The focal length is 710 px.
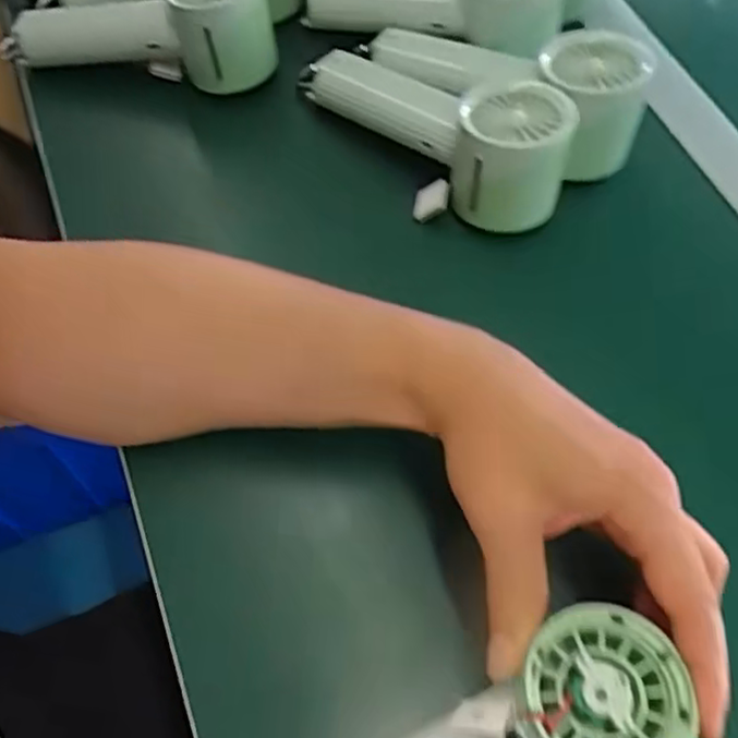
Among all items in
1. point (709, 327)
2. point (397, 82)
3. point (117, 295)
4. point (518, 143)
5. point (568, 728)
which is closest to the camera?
point (568, 728)

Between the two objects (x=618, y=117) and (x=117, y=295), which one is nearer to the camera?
(x=117, y=295)

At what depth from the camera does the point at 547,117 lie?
41.4cm

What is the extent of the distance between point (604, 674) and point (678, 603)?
0.133ft

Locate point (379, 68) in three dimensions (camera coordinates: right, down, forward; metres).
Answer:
(0.006, -0.193, 0.473)

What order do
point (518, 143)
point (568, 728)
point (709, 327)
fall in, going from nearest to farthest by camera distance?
point (568, 728)
point (518, 143)
point (709, 327)

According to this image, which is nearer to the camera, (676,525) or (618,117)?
(676,525)

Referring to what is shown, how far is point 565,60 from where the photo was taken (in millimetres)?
443

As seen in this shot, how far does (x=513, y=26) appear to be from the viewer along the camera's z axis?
0.470 meters

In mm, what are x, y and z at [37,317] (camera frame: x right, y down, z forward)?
(-161, -25, 335)

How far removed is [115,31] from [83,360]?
0.257m

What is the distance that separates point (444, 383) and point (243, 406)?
103mm

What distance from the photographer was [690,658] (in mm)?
270

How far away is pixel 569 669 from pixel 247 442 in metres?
0.184

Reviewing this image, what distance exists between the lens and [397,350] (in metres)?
0.312

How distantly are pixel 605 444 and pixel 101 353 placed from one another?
0.235m

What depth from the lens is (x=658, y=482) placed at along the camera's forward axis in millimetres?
277

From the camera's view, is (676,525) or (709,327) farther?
(709,327)

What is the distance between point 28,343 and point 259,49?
254 millimetres

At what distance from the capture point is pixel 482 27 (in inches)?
18.82

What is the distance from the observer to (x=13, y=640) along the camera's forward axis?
1.641ft

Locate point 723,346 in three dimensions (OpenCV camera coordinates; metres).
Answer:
(0.238, -0.014, 0.502)

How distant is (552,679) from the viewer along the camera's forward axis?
27.7 cm
